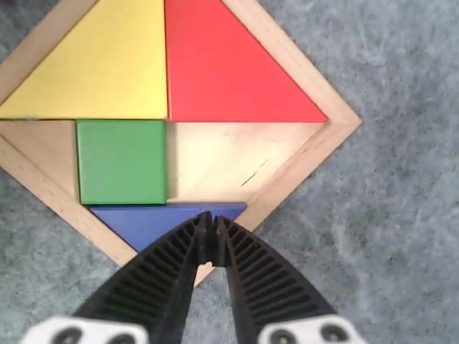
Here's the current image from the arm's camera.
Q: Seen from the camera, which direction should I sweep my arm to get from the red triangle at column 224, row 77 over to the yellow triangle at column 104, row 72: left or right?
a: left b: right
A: a
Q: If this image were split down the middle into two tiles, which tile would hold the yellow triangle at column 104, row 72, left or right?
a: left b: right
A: a
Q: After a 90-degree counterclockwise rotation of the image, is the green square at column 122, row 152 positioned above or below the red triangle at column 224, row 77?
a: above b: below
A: b
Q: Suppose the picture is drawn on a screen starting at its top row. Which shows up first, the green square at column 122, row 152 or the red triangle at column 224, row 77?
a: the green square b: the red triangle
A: b
